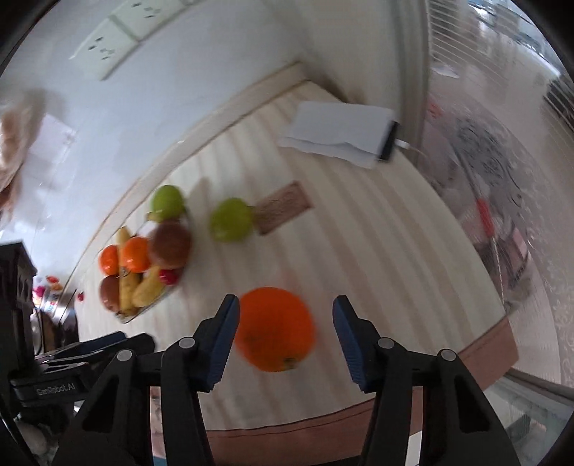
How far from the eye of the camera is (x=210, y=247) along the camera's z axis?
303mm

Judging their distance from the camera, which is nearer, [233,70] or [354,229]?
[354,229]

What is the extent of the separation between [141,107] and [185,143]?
121mm

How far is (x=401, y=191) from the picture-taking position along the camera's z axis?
0.23 m

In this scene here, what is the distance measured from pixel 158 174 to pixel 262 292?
374 mm

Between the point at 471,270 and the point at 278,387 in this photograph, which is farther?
the point at 278,387

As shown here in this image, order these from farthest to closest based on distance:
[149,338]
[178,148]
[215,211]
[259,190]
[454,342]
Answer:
[178,148] > [259,190] > [215,211] > [454,342] > [149,338]

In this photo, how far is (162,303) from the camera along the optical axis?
312mm

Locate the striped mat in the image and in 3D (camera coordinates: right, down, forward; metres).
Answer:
(359, 251), at (0.077, 0.006, 0.230)

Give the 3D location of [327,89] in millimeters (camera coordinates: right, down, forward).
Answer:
(78, -304, 352)

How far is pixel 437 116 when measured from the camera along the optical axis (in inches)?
11.46

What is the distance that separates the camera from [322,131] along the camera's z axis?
0.920 ft

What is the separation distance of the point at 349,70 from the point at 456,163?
0.30 metres

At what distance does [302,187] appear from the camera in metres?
0.28

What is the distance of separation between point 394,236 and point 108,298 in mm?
444

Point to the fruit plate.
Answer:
(144, 308)

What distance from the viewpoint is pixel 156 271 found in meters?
0.28

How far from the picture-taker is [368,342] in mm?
76

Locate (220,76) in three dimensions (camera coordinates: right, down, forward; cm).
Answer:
(-11.7, -29.4, 29.4)
